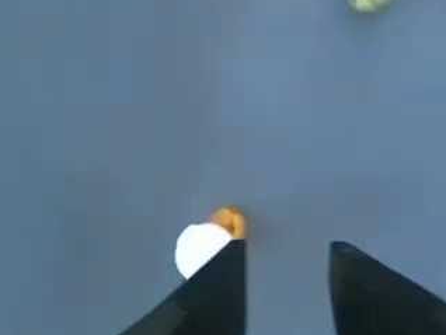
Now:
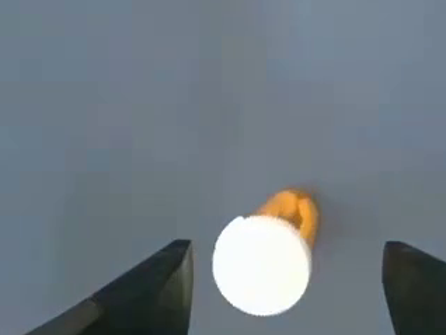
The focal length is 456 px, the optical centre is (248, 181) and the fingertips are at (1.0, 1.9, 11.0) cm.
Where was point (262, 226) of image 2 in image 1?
[209, 230]
